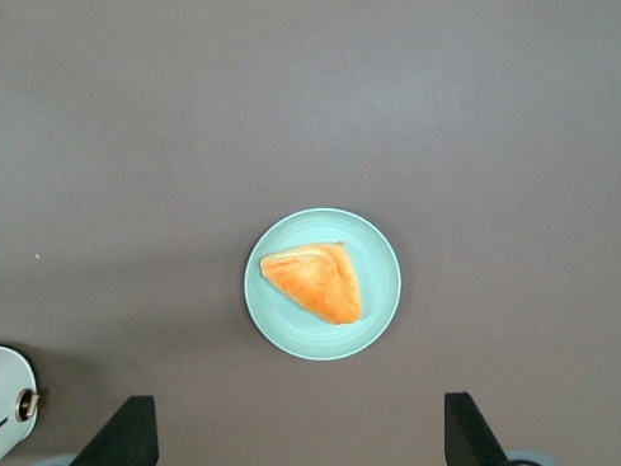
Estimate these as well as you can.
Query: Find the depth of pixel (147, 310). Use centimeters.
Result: Close to 65.0 cm.
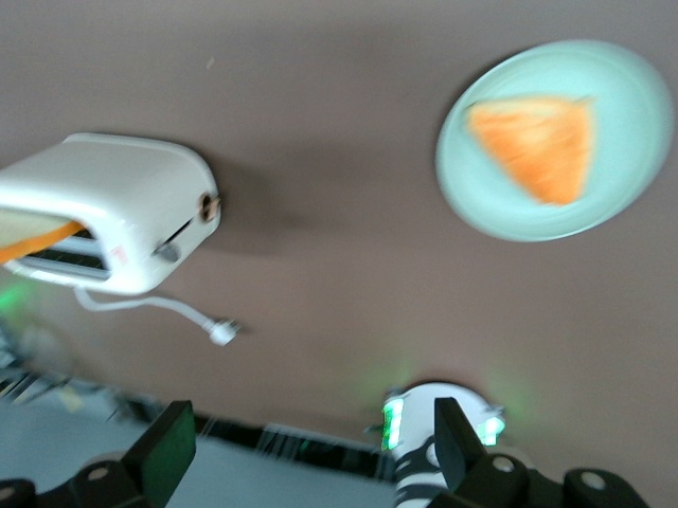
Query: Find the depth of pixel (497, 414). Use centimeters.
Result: Close to 64.5 cm.
